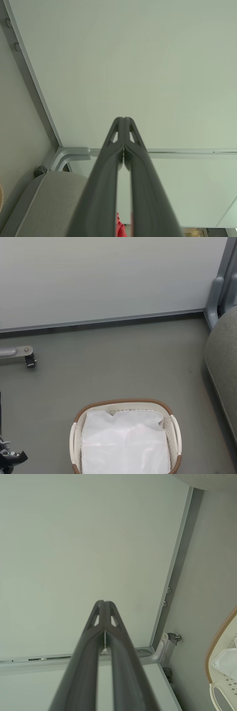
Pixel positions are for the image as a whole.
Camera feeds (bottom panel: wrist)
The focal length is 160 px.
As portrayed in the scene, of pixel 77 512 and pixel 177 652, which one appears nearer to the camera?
pixel 77 512

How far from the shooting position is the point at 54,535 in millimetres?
605

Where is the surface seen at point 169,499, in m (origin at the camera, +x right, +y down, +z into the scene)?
(0.190, -0.352, 0.631)

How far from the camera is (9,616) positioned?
0.715 meters

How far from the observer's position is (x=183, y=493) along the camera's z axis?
630 mm

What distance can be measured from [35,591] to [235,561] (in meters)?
0.759

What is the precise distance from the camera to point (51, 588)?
0.705 m

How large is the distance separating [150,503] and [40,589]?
1.888 feet

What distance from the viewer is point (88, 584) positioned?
2.437 feet

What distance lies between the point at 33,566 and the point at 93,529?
0.288m

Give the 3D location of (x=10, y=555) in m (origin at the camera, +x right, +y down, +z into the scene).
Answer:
(-0.423, -0.146, 0.589)

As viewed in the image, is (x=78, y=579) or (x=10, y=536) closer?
(x=10, y=536)

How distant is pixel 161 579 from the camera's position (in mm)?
813

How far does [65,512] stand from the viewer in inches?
22.75

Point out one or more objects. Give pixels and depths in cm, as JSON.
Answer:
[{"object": "basket", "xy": [224, 629], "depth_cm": 42.9}]

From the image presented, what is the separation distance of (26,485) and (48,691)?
0.855 meters

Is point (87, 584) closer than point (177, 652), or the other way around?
point (87, 584)

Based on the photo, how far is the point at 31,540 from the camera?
58.8 centimetres
